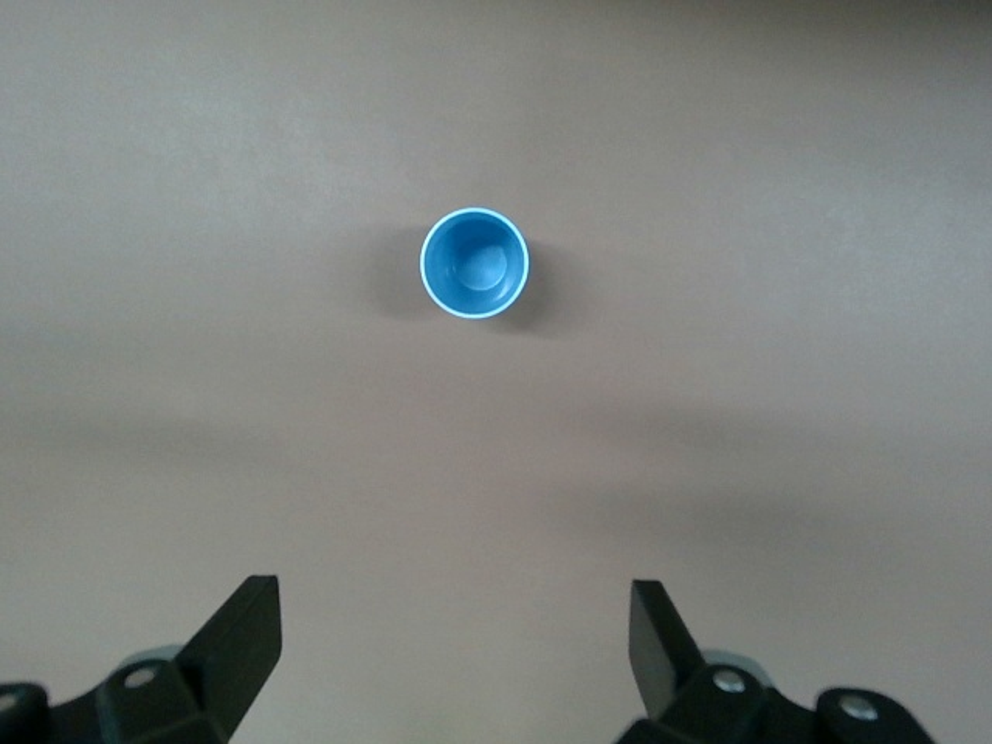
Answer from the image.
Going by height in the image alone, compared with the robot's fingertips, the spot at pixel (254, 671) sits lower.
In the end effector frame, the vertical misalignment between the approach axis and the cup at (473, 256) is 12.1 cm up.
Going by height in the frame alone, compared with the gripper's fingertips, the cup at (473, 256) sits higher.
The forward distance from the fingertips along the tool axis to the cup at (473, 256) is 38.9 cm.
